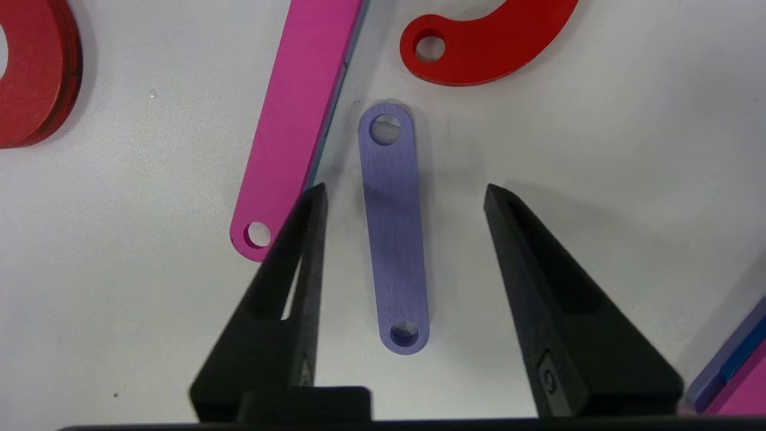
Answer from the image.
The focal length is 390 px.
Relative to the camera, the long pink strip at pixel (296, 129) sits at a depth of 123 mm.
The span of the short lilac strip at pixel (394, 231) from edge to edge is 19 mm.
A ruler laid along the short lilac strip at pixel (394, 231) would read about 90 mm.
